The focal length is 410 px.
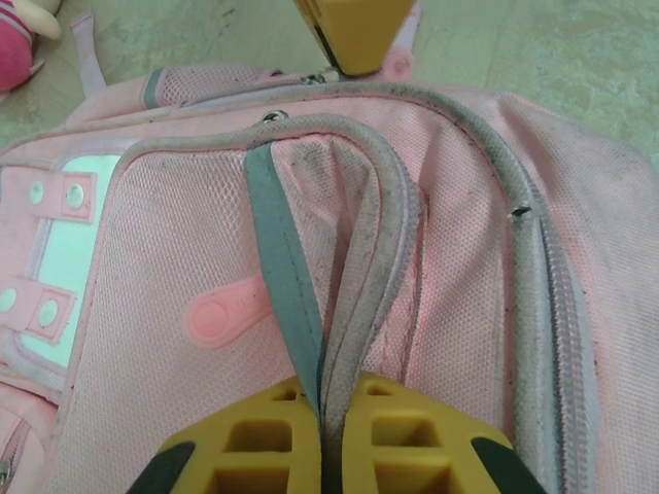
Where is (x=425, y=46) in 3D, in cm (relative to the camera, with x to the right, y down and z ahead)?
(7.0, -14.0, 28.1)

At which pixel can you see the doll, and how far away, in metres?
(21, 41), 0.374 metres

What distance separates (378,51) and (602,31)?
0.20 meters

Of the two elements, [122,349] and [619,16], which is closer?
[122,349]

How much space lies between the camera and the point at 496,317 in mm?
90

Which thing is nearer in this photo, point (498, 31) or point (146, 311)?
point (146, 311)

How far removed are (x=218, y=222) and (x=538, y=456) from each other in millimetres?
98

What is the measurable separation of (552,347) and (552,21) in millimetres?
264

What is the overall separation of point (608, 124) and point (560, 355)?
20.2 centimetres

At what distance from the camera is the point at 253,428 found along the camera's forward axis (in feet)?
0.23

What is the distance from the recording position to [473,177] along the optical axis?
0.10m

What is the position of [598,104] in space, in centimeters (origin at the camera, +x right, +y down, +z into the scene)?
(15.9, -8.3, 23.2)

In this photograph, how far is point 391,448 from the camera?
0.198 ft

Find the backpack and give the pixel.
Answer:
[463,257]

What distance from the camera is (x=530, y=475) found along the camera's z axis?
0.175 feet

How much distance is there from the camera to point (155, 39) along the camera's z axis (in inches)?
14.65

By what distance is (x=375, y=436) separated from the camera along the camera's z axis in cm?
7.1

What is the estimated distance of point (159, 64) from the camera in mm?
357

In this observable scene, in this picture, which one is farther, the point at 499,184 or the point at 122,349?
the point at 122,349
